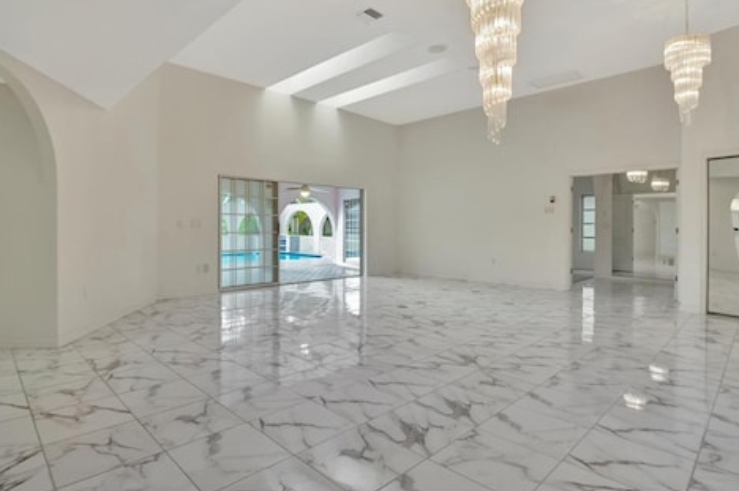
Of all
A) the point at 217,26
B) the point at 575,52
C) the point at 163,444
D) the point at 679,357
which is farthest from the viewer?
the point at 575,52

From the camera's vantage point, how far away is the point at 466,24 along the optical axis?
5.13 m

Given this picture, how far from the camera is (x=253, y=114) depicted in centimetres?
733

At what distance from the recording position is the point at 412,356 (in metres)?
3.86

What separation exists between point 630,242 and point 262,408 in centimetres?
1107

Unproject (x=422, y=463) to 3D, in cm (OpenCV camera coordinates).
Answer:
(25, 110, 212)

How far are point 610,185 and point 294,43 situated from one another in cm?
865

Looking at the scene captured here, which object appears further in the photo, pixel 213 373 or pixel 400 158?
pixel 400 158

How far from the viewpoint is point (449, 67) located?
21.7 feet

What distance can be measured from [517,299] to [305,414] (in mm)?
5250

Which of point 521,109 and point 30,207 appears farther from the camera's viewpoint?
point 521,109

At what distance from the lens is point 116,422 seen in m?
2.41

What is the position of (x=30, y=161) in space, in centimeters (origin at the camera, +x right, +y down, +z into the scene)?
(-339, -84, 371)

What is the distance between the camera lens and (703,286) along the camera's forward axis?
6025mm

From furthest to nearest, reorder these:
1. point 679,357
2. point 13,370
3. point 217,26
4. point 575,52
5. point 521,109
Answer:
point 521,109 > point 575,52 > point 217,26 > point 679,357 > point 13,370

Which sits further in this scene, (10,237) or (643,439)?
(10,237)

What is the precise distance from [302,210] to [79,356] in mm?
16690

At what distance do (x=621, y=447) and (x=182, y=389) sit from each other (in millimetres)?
2813

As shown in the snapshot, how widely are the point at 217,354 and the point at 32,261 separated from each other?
211cm

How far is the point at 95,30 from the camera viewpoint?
2.74 metres

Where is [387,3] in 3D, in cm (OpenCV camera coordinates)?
(19, -280, 452)

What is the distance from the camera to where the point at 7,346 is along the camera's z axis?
3745mm

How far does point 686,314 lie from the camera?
5919 mm
